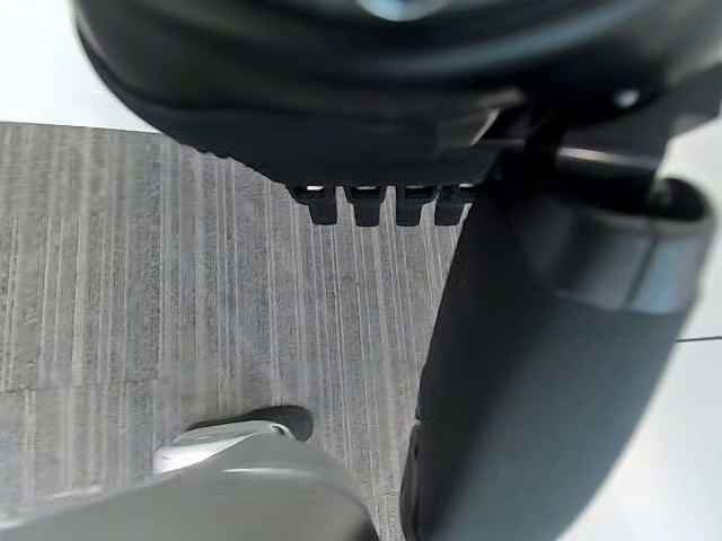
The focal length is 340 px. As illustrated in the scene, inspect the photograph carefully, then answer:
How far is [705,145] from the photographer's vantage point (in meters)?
0.402

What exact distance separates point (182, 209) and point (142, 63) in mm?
627

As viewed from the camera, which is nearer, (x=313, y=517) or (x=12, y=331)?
(x=313, y=517)

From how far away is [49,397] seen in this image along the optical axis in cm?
47.4

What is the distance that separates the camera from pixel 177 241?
571mm

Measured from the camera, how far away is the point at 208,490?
13.2 centimetres

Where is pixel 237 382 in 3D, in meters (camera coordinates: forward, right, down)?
(0.562, -0.234, 0.159)

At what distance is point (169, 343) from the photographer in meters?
0.541

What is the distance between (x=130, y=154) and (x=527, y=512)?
73.0cm

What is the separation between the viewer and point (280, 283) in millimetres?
613

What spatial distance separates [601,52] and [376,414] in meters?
0.643

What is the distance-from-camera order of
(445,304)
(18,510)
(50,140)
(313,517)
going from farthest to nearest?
(50,140) → (18,510) → (313,517) → (445,304)

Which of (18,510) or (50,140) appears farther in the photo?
(50,140)

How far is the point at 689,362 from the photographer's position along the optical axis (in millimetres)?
425

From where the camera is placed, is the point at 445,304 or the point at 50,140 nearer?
the point at 445,304

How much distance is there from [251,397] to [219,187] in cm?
37.5

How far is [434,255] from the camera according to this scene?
732mm

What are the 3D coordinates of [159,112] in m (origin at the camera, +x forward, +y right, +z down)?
(0.052, -0.034, -0.027)

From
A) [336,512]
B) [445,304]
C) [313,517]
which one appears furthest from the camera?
[336,512]

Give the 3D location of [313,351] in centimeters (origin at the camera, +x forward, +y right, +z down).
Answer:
(61.0, -11.7, 11.6)

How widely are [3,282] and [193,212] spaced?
0.277 metres

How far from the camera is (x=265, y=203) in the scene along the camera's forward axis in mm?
632
